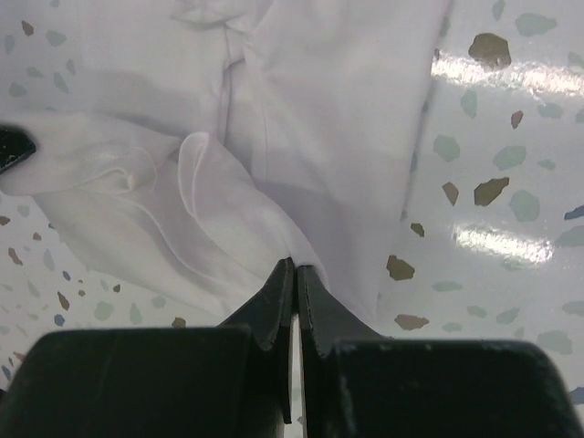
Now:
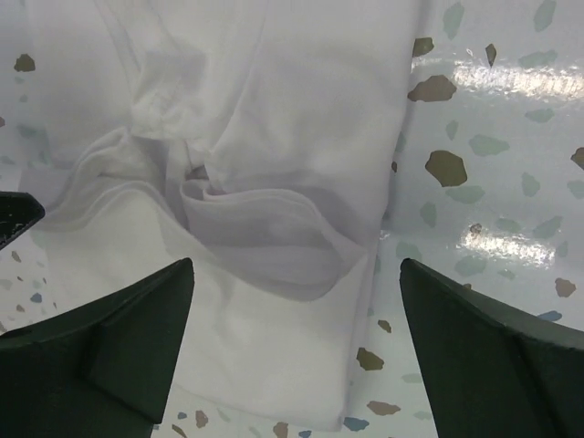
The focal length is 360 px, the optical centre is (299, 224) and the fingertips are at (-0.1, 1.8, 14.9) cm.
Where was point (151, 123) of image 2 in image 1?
[193, 3]
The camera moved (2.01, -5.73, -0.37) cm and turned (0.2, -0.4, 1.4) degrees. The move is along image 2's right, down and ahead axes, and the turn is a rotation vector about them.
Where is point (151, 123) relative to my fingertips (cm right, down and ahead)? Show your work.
Match in image 1: (193, 3)
Lens distortion: small
With the camera's turn undone = (193, 3) rotated by (-0.2, 0.4, -1.4) degrees = (191, 8)
Shift in y = 8 − 123 = -115 px
Pixels from centre = 8 − 224 = -216 px
Depth = (focal length × move down − pixels from centre × move ahead) ÷ shift = (360 × (-5.73) − (-216) × (-0.37)) ÷ (-115) = (-2062.8 − 79.92) ÷ (-115) = -2142.72 ÷ (-115) = 18.6 cm
Right of the camera = (x − centre x) × depth ÷ focal length = (151 − 299) × 18.6 ÷ 360 = -7.6 cm
Down from the camera = (y − centre y) × depth ÷ focal length = (123 − 224) × 18.6 ÷ 360 = -5.2 cm
Offset = (right, down, depth) − fingertips = (-7.6, -5.2, 18.6) − (-0.1, 1.8, 14.9) = (-7.5, -7.0, 3.7) cm
Would closing now pinch that exact spot? no
